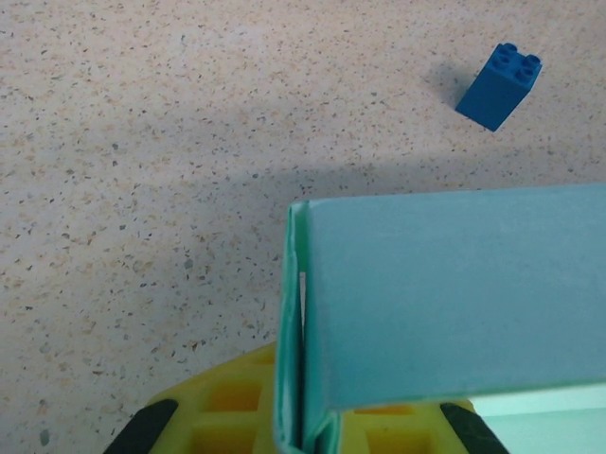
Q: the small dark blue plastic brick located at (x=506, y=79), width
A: Looks like 3.1 cm.
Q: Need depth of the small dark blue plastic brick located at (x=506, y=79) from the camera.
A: It's roughly 22.7 cm from the lens.
